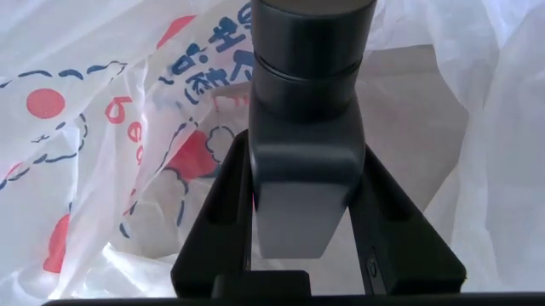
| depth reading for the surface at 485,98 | 0.17m |
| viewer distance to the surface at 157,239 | 0.19m |
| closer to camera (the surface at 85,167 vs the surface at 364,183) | the surface at 364,183 |
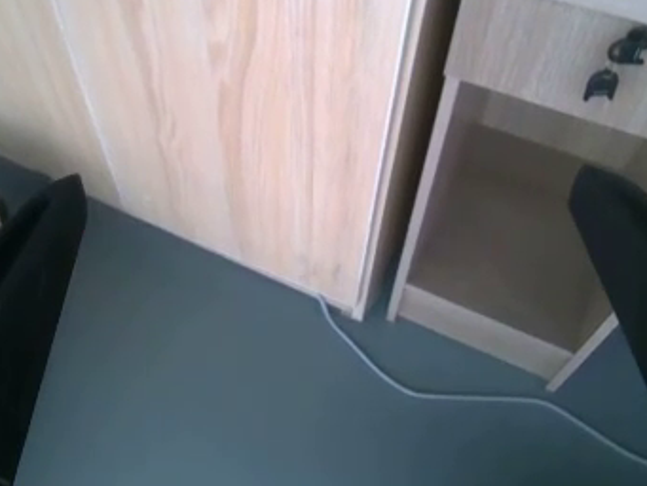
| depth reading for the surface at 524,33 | 0.58m |
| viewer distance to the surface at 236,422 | 1.01m |
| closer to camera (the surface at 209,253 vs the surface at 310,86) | the surface at 310,86 |
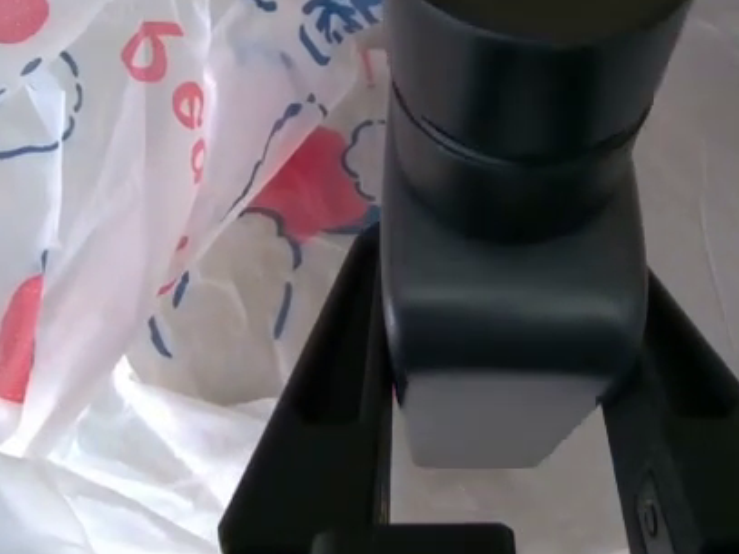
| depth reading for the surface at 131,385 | 0.18m |
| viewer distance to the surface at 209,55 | 0.16m |
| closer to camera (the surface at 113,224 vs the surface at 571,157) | the surface at 571,157 |
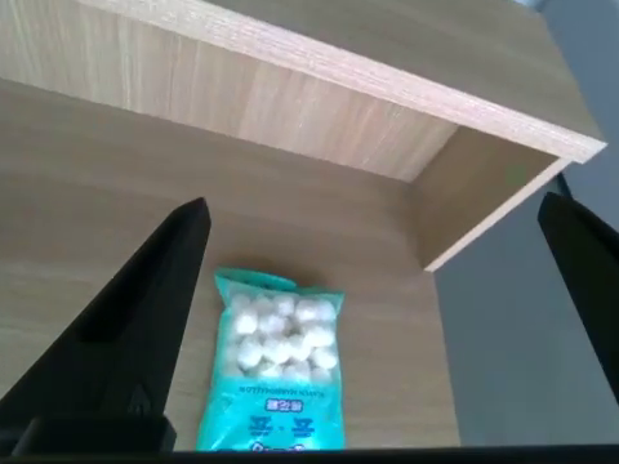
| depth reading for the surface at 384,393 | 0.45m |
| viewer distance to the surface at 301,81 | 0.49m |
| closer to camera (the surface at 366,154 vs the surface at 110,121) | the surface at 110,121 |
